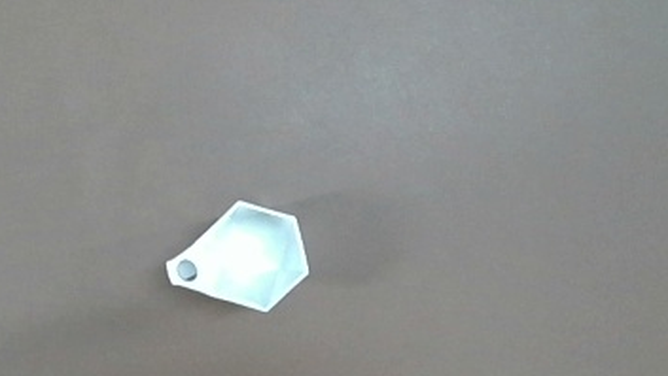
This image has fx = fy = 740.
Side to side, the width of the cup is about 0.100 metres.
